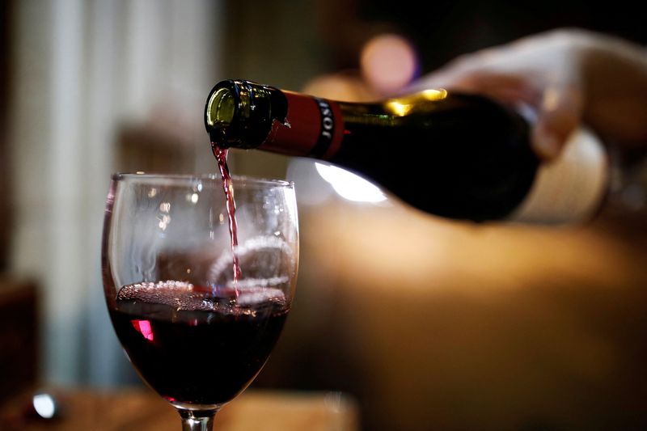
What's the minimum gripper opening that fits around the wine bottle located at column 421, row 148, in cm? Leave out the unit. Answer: 6.3
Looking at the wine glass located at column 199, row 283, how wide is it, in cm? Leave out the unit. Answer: 6.8
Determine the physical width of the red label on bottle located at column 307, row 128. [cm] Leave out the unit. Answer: 3.3
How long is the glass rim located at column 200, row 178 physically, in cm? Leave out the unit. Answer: 6.5
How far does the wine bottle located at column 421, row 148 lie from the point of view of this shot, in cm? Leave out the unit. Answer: 49.3
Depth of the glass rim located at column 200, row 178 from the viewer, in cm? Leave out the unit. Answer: 33.6
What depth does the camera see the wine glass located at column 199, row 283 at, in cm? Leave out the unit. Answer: 35.5
